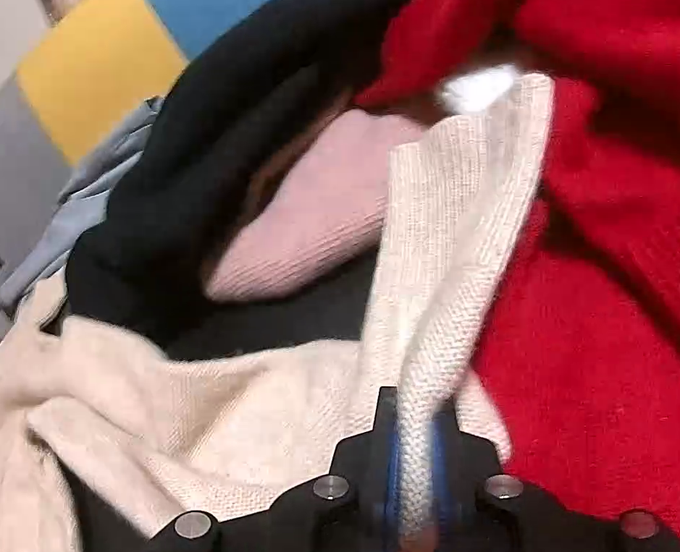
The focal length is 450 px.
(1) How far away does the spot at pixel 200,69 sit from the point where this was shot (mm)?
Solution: 244 mm
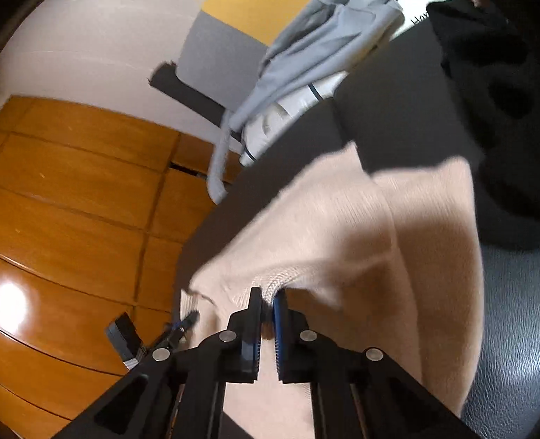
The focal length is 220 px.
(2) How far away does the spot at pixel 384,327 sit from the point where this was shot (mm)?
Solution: 94 mm
